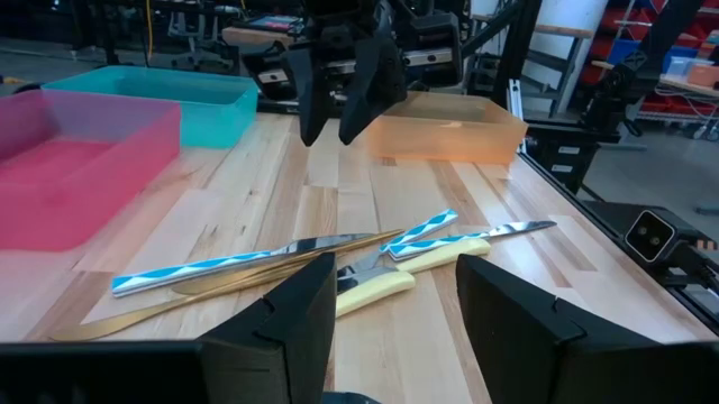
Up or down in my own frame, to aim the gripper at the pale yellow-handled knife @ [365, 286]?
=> down
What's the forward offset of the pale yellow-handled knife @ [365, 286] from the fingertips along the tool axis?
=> 14.9cm
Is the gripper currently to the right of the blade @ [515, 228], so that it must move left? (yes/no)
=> no
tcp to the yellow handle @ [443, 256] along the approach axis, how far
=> 20.5cm
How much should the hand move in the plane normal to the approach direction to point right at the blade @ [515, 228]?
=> right by 16.0cm, down by 10.9cm
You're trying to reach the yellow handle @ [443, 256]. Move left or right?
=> right
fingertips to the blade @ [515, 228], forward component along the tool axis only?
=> 28.0cm
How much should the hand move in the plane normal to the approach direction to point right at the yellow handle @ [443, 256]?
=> right by 6.3cm, down by 10.5cm
